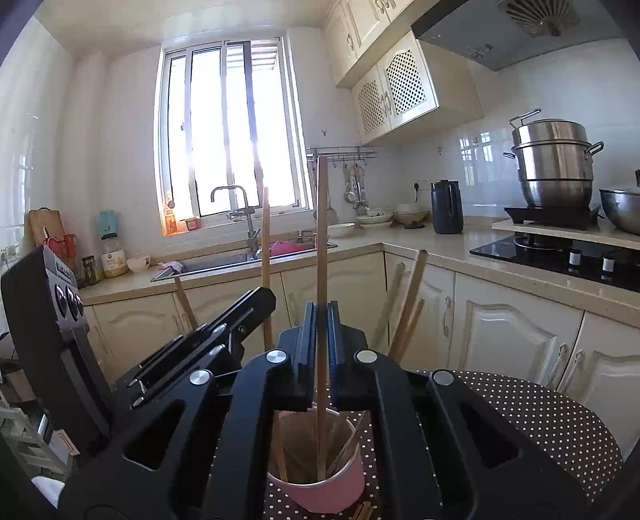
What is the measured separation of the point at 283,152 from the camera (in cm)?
147.7

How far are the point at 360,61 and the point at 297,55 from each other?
0.527 meters

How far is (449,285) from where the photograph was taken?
0.647m

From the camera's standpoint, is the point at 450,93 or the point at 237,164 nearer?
the point at 450,93

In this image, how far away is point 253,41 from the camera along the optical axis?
1273 mm

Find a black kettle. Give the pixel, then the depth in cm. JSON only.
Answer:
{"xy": [447, 208], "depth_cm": 91.9}

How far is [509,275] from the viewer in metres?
0.430

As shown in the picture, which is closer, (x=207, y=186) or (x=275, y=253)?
(x=275, y=253)

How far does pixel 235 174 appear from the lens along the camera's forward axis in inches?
55.53

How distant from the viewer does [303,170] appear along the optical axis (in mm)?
1456

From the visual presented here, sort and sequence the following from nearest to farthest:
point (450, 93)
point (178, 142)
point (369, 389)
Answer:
point (369, 389), point (450, 93), point (178, 142)

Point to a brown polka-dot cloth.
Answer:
[540,420]

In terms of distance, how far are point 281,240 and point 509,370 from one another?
4.014 feet

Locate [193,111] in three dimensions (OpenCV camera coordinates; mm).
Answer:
(-831, -872, 1266)

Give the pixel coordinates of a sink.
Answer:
(224,262)

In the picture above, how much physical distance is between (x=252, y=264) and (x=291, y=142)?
91.2 cm

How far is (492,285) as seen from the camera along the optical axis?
1.606ft

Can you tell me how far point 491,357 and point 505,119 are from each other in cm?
98.0

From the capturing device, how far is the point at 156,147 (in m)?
1.152

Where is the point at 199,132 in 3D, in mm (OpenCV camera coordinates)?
(-768, -719, 1303)
